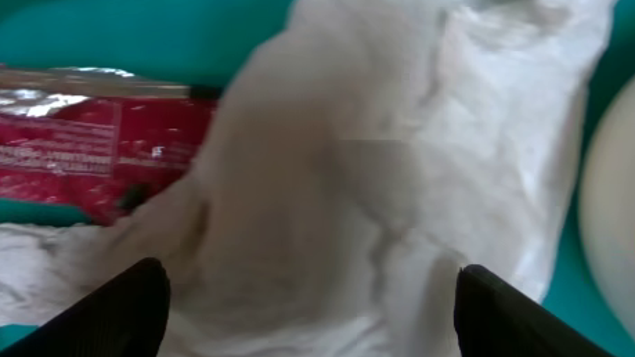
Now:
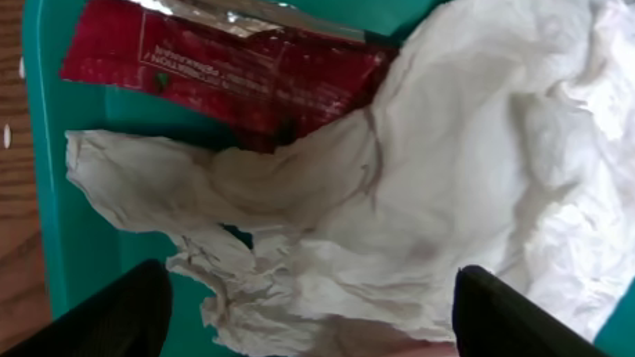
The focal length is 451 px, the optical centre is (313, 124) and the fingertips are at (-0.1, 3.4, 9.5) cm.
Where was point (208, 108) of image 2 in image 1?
[26, 194]
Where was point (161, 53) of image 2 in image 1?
out of view
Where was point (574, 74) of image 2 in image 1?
[417, 97]
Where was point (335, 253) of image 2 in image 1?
[182, 326]
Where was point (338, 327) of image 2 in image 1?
out of view
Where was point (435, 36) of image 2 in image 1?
[249, 84]
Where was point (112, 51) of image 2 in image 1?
out of view
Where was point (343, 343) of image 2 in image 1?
out of view
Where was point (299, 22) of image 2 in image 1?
[111, 89]
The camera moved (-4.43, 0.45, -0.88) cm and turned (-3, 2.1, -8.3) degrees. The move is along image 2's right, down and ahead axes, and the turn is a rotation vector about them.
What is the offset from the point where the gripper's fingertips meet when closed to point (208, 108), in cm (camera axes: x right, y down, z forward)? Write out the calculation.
Match in image 1: (26, 194)
Lens distortion: small
Corrected for the turn = (26, 194) rotated by (3, -2.1, 8.3) degrees = (-2, 127)
Parallax in x = -2 - 208 = -210 px
Pixels from centre = -2 - 313 = -315 px
Depth = (focal length * move right - pixels from centre * move ahead) / parallax = (451 * (-4.43) - (-315) * (-0.88)) / (-210) = (-1997.93 - 277.2) / (-210) = -2275.13 / (-210) = 10.8 cm
Right of the camera = (x - centre x) * depth / focal length = (208 - 313) * 10.8 / 451 = -2.5 cm
Down from the camera = (y - centre y) * depth / focal length = (108 - 124) * 10.8 / 451 = -0.4 cm
Offset = (right, down, depth) - fingertips = (-2.5, -0.4, 10.8) - (-0.1, 3.4, 9.5) = (-2.4, -3.8, 1.3) cm
Would closing now pinch that exact spot? no
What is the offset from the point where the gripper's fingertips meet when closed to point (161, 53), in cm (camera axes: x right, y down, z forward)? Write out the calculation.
Match in image 1: out of view, so can't triangulate
Depth by eye ~ 10.4 cm
Right of the camera = (x - centre x) * depth / focal length = (161 - 313) * 10.4 / 451 = -3.5 cm
Down from the camera = (y - centre y) * depth / focal length = (53 - 124) * 10.4 / 451 = -1.6 cm
Offset = (right, down, depth) - fingertips = (-3.5, -1.6, 10.4) - (-0.1, 3.4, 9.5) = (-3.4, -5.0, 0.9) cm
Would closing now pinch that exact spot? no
